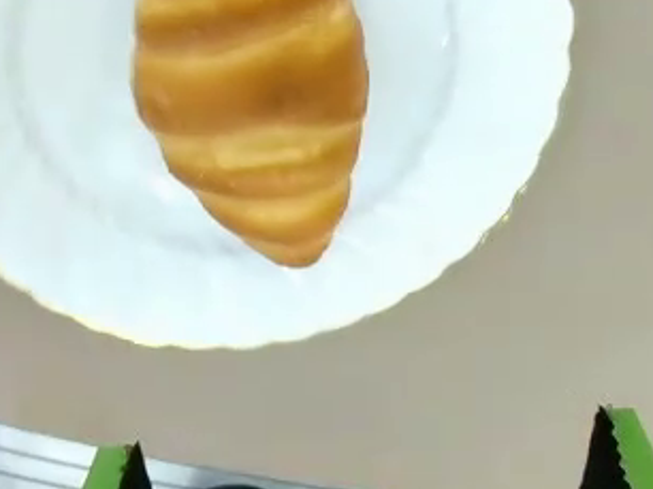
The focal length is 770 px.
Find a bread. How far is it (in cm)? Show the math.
Position in the image: (250, 65)
Endpoints: (138, 35), (361, 48)
Apparent size = √((361 − 138)² + (48 − 35)²) = 223 px
True size ≈ 6.4 cm
Depth = focal length × true size / apparent size = 770 × 6.4 / 223 = 22.1 cm
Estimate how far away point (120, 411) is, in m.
0.339
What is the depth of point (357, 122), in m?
0.227
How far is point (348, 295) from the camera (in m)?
0.298
